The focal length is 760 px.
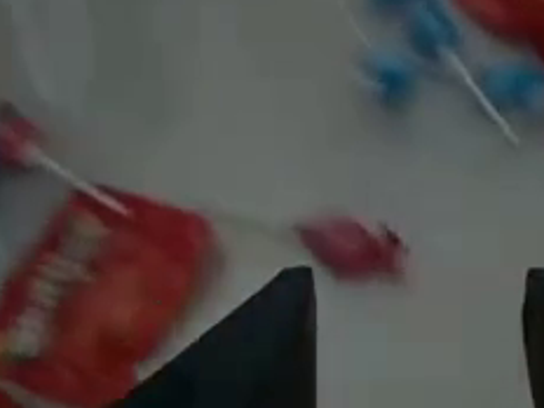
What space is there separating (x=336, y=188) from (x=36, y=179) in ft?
0.419

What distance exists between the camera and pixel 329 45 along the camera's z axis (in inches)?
13.58

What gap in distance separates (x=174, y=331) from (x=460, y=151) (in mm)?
134

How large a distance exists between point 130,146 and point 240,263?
0.249 ft

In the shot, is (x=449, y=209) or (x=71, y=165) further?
(x=71, y=165)

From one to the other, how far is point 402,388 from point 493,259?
2.38 inches

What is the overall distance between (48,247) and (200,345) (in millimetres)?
246

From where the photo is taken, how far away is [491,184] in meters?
0.301

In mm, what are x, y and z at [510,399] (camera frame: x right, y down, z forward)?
(84, 68, 263)

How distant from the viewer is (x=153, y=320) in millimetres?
287

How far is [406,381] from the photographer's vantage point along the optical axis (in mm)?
272

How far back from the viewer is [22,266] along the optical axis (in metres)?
0.313

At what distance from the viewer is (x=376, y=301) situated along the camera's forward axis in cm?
28.7

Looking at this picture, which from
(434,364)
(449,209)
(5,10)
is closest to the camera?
(434,364)

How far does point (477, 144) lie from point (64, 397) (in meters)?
0.185

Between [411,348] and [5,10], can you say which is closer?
[411,348]

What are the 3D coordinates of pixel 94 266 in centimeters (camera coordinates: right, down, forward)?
(-6.6, 2.3, 29.9)

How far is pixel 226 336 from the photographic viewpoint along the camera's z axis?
8.3cm

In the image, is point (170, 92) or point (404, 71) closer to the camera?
point (404, 71)

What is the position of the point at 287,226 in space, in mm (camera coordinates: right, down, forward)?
(7, 9, 307)

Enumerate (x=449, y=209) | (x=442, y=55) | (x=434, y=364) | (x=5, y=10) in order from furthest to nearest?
1. (x=5, y=10)
2. (x=442, y=55)
3. (x=449, y=209)
4. (x=434, y=364)

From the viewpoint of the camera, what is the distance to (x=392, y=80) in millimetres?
313

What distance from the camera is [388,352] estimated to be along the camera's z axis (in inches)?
10.93
